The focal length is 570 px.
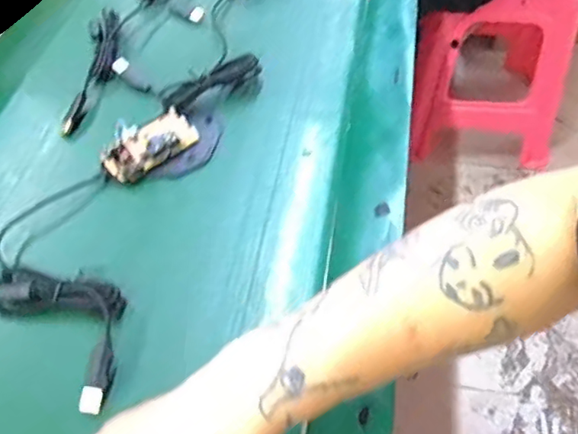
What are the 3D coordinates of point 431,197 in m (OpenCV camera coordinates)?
(0.365, -0.049, 1.445)

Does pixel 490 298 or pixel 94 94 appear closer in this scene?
pixel 490 298

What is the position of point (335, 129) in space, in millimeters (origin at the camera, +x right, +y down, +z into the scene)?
(42, -80, 518)

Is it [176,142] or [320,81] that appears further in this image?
[320,81]

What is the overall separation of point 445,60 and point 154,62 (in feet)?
3.097

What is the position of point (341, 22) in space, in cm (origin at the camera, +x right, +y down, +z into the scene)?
(5.7, -21.0, 61.1)

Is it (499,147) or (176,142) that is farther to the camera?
(499,147)

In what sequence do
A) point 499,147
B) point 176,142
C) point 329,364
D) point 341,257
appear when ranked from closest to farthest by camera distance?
point 329,364, point 341,257, point 176,142, point 499,147

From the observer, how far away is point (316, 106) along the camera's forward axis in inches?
21.03

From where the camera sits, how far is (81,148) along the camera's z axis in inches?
20.49

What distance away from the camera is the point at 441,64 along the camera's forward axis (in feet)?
4.492

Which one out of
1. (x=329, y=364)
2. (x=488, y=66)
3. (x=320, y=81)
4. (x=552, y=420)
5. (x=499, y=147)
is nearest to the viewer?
(x=329, y=364)

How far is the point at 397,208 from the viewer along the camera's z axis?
1.468 ft

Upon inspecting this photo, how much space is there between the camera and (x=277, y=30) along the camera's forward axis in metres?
0.594

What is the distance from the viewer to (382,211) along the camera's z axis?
0.448m

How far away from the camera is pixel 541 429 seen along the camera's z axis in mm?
1067

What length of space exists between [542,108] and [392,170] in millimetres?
989

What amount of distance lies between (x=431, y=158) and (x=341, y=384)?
129.0 centimetres

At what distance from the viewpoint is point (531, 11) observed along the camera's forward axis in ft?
3.862

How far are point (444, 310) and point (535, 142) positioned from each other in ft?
4.112

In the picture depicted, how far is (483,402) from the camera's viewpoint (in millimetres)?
1106

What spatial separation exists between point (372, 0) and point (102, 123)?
32.8 cm

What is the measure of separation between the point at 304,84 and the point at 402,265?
0.302 m
